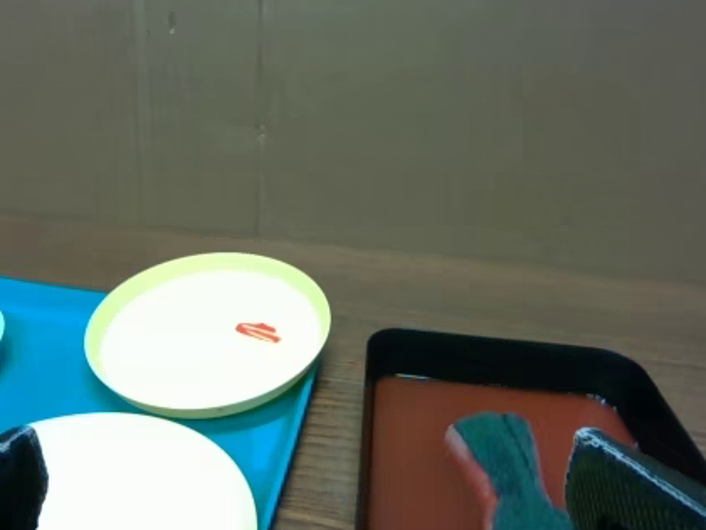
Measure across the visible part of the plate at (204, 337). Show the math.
True size ~ 17.9 cm
Edge pixels: (86, 335), (325, 335)
Apparent size = 325 - 86 = 239 px
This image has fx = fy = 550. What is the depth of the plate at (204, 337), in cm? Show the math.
Distance = focal length * true size / apparent size = 550 * 17.9 / 239 = 41.2 cm
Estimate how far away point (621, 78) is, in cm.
51.9
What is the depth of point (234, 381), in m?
0.387
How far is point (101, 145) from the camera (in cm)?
65.0
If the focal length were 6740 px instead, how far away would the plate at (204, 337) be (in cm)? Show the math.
Distance = focal length * true size / apparent size = 6740 * 17.9 / 239 = 504.8 cm
